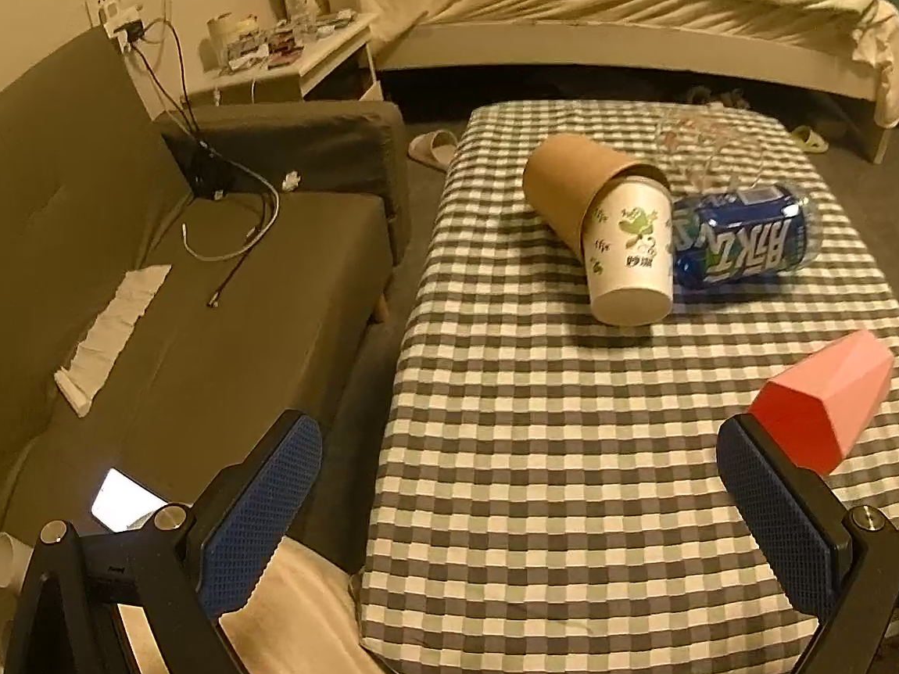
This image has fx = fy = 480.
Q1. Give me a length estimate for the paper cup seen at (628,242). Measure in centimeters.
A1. 10.0 centimeters.

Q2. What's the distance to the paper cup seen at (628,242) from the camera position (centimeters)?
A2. 29.5 centimeters.

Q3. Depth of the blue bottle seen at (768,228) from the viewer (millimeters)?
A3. 301 millimeters.

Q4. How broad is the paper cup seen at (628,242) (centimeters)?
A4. 5.8 centimeters.

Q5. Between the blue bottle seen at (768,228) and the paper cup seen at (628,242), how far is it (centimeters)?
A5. 10.5 centimeters.

